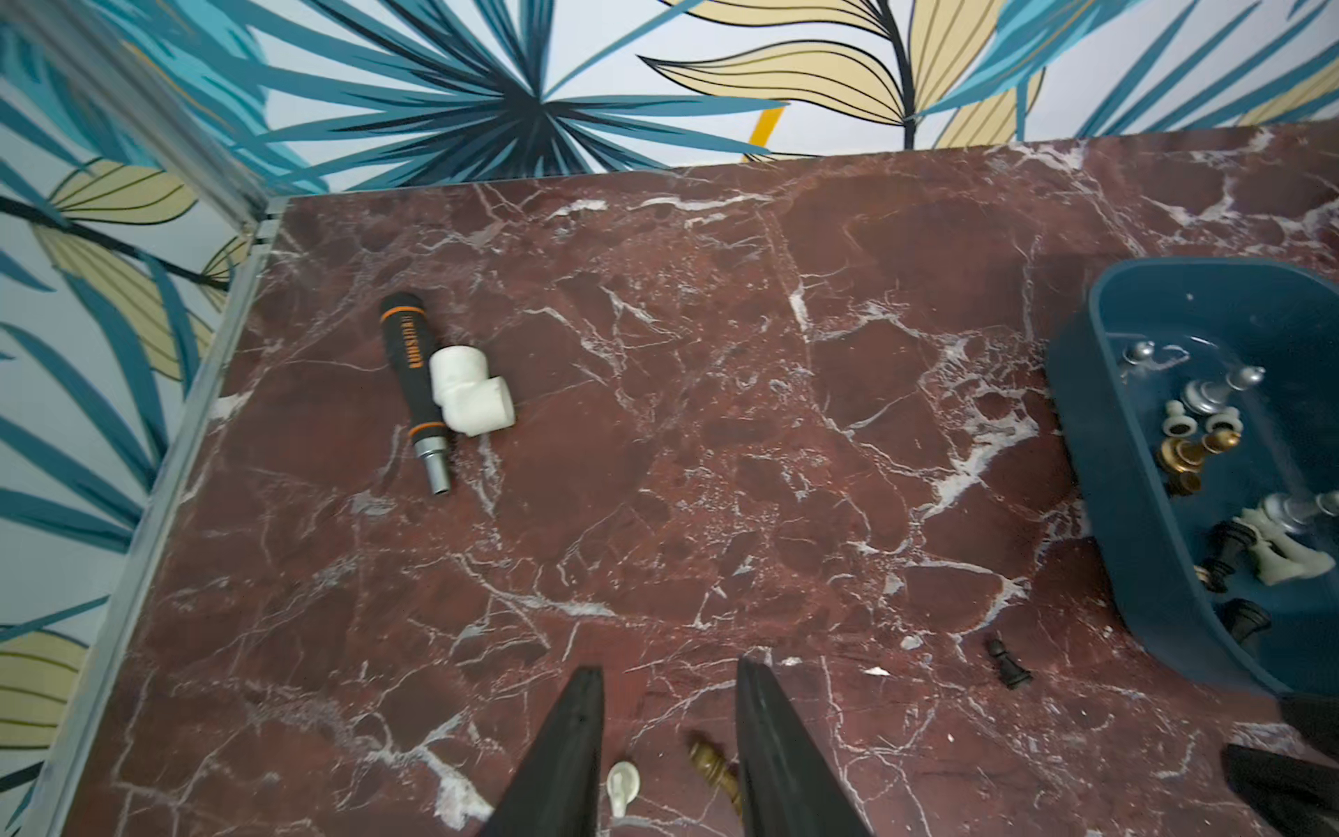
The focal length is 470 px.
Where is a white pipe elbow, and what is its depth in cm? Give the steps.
Location: (472, 393)
Opposite edges: (457, 345), (483, 433)
Apparent size = √((483 − 457)² + (433 − 345)²) = 92 px
True size ≈ 6.3 cm
Depth = focal length × true size / apparent size = 470 × 6.3 / 92 = 32.2 cm
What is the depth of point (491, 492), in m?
0.33
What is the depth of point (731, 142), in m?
0.46
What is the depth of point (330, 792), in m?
0.26
